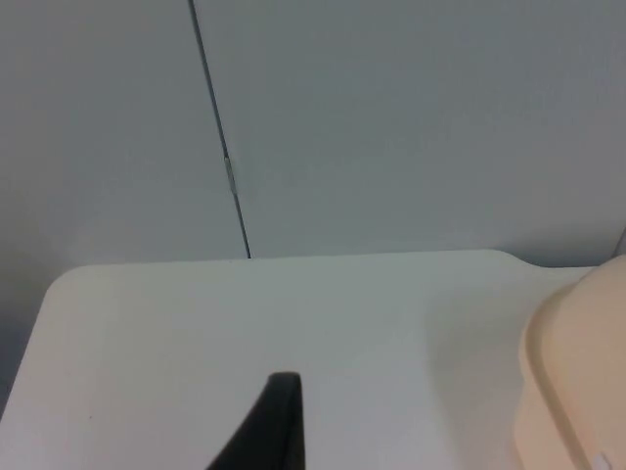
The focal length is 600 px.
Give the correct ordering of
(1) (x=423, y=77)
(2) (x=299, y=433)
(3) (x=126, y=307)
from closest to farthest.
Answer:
(2) (x=299, y=433), (1) (x=423, y=77), (3) (x=126, y=307)

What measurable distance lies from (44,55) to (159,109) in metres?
0.092

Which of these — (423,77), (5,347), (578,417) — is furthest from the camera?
(5,347)

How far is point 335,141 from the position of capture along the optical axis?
529 millimetres

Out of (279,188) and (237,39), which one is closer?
(237,39)

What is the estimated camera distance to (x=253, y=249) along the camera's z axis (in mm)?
644

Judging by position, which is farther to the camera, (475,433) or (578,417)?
(475,433)

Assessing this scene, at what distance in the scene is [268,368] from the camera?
0.561 metres

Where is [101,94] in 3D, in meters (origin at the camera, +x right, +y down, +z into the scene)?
(-0.174, -0.122, 0.487)

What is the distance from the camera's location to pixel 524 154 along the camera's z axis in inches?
21.47

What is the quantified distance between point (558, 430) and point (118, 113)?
0.407m

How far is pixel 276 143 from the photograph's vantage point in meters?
0.530

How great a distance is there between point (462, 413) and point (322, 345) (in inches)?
5.55

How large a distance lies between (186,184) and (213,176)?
0.095 ft

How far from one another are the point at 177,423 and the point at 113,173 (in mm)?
233

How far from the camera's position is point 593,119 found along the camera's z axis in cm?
51.7

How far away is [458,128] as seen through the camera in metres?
0.521

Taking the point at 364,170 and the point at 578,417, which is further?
the point at 364,170

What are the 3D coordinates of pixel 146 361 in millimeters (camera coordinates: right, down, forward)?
(-162, 110, 573)

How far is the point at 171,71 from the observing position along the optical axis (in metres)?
0.472

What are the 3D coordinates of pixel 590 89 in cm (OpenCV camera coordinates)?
(22.2, -12.7, 49.3)

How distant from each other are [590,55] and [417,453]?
346mm

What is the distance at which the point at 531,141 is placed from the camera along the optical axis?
0.534m
